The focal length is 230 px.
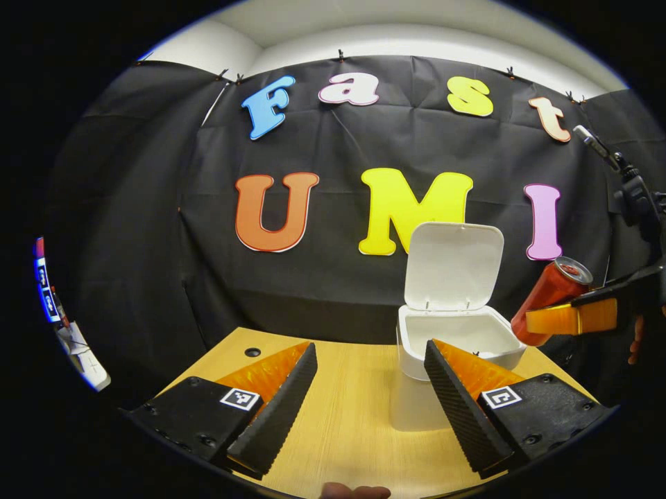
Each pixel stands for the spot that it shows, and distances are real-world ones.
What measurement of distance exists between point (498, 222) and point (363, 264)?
454 mm

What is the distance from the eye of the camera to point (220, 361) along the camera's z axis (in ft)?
1.59

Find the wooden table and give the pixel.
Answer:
[349,430]

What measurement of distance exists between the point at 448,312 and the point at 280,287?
0.50m

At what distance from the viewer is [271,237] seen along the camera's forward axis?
67.5 centimetres

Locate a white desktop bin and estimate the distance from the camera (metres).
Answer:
(458, 341), 0.352 metres

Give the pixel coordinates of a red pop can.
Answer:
(552,292)

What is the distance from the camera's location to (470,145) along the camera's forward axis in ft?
1.78

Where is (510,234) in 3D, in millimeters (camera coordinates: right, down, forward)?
(542, -58, 523)

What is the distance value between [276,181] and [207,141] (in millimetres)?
386

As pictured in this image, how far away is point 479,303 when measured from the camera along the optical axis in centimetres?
35.0

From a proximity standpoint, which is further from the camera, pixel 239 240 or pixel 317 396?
pixel 239 240

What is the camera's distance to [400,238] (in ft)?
2.03

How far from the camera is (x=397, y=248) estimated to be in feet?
2.04

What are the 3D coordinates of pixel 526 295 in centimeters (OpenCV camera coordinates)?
(63.4, 17.5, 51.4)

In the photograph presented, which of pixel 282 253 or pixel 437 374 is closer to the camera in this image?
pixel 437 374

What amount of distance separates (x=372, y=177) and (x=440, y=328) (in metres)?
0.49

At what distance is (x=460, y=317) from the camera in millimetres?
345

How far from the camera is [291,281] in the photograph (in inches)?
26.56

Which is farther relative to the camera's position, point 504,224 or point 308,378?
point 504,224
